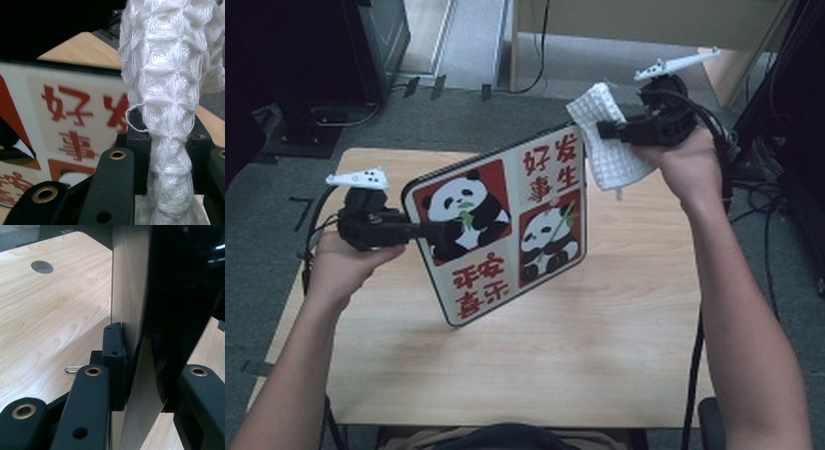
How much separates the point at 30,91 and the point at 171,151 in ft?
0.517

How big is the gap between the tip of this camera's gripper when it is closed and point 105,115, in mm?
80

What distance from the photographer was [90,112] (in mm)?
187

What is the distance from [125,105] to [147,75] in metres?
0.092

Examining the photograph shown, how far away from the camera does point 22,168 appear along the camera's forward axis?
0.956ft

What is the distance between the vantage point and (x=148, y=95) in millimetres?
77

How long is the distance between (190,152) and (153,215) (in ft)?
0.094

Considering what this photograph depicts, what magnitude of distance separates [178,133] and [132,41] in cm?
4.3

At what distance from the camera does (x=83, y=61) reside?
60.7 cm

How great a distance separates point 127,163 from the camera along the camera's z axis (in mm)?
68

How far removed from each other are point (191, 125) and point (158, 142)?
0.015 m

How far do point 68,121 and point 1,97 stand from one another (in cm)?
6.9

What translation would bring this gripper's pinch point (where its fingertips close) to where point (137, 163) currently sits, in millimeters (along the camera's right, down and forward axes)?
(-16, 14, -30)

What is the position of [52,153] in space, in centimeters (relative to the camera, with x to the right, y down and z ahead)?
(-6.8, 4.7, 24.8)

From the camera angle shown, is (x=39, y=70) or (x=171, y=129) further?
(x=39, y=70)

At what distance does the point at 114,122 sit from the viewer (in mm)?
185

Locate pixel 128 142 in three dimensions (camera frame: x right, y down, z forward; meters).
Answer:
(0.006, 0.012, 0.079)

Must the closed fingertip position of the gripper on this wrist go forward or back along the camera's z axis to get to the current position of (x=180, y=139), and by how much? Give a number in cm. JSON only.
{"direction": "back", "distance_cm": 3.5}

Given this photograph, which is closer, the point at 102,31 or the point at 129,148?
the point at 129,148

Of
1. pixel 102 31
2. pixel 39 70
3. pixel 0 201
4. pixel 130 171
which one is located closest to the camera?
pixel 130 171

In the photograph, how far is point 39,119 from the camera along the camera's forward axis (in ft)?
0.708

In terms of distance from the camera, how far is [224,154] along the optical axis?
0.227 feet

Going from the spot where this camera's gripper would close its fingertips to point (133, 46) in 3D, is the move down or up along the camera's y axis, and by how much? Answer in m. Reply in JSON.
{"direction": "up", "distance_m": 0.034}

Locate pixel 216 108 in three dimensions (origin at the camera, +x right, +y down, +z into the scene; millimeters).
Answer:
(638, -26, 1177)

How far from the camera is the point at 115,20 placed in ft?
5.281

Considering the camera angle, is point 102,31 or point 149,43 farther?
point 102,31

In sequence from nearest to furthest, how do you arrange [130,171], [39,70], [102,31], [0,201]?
[130,171]
[39,70]
[0,201]
[102,31]
